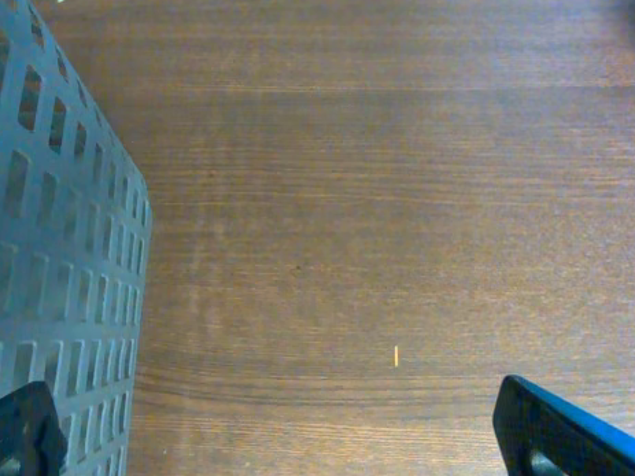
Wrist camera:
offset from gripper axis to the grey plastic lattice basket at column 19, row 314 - left: 10 cm and down: 3 cm
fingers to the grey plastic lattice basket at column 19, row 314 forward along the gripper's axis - 7 cm
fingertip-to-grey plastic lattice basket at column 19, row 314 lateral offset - left: 10 cm
